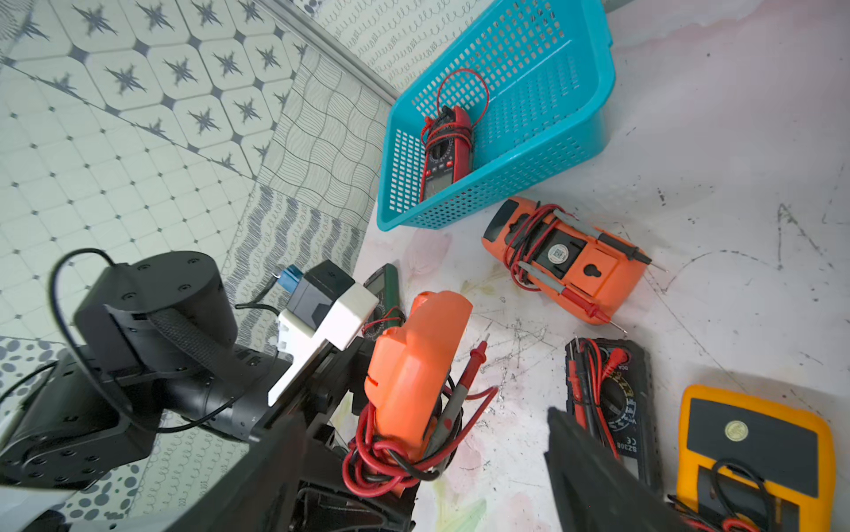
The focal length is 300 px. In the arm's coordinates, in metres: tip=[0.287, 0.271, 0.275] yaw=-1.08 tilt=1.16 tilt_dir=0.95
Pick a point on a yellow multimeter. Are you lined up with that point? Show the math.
Yellow multimeter: at (742, 429)
Going straight down, the gripper lands at: (628, 435)
Error right in the picture ≈ 0.068 m
Error up in the picture ≈ 0.004 m
Picture right, in the arm's axes = (cos(yaw), sin(yaw)) = (cos(-1.08), sin(-1.08)) = (0.471, -0.882)
Picture up, in the arm's axes = (-sin(yaw), cos(yaw)) = (0.882, 0.471)
Move = error right * picture right + error up * picture up = 0.068 * (0.471, -0.882) + 0.004 * (0.882, 0.471) = (0.036, -0.058) m
Goal = tip + move = (0.287, 0.271) + (0.036, -0.058) = (0.323, 0.213) m
Distance to move = sqrt(0.036^2 + (-0.058)^2) = 0.068 m
Lined up (within 0.02 m)? 0.068 >= 0.02, so no
